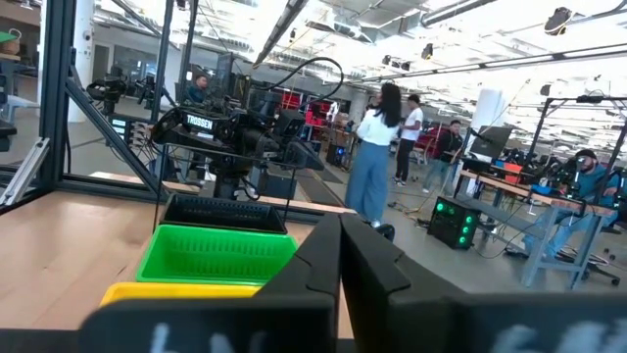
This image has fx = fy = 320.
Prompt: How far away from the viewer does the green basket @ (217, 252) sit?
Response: 14.4 inches.

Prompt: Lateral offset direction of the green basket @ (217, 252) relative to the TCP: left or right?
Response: Left.

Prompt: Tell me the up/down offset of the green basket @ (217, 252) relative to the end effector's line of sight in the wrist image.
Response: Down 6.2 inches.

